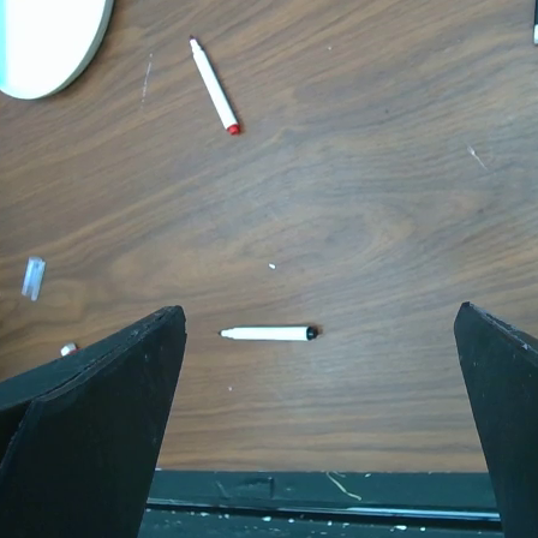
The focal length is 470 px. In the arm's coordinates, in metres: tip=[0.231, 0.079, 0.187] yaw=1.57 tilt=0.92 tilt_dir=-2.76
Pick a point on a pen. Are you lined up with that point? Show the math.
Pen: pixel (229, 120)
Where the gripper would land if lowered vertically: (441, 276)
Gap right in the picture ≈ -0.155 m
Gap up in the picture ≈ 0.113 m
Picture right, in the arm's axes = (cos(yaw), sin(yaw)) = (cos(1.57), sin(1.57)) = (0.001, 1.000)
Picture up, in the arm's axes = (-sin(yaw), cos(yaw)) = (-1.000, 0.001)
Move = gap right × picture right + gap up × picture up = -0.155 × (0.001, 1.000) + 0.113 × (-1.000, 0.001) = (-0.113, -0.155) m
Target = tip + move = (0.231, 0.079) + (-0.113, -0.155) = (0.118, -0.076) m
Distance to move = √((-0.113)² + (-0.155)²) = 0.192 m
Lined up (within 0.02 m)? 0.192 ≥ 0.02, so no
